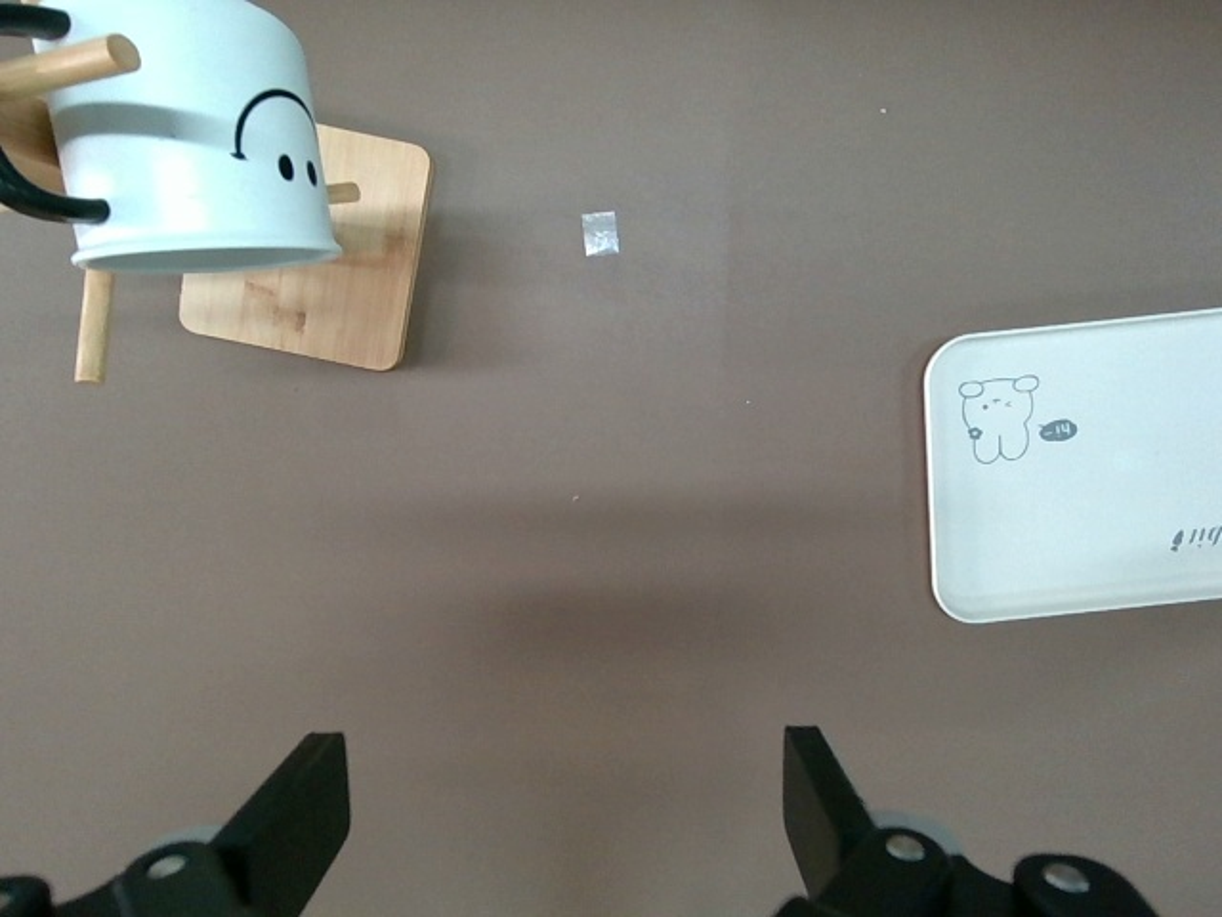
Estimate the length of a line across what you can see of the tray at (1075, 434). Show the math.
Actual span: about 21.9 cm
Opposite edges: (1064, 326), (1092, 609)
Span in the image = sqrt((1092 - 1064)^2 + (609 - 326)^2) = 284 px
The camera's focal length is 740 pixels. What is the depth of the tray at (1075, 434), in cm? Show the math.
Distance from the camera = focal length * actual span / span in the image = 740 * 21.9 / 284 = 57.1 cm
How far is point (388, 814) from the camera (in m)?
0.595
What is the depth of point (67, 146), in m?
0.247
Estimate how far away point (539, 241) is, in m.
0.530
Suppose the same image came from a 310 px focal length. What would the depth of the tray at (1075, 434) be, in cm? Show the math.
Distance from the camera = focal length * actual span / span in the image = 310 * 21.9 / 284 = 23.9 cm
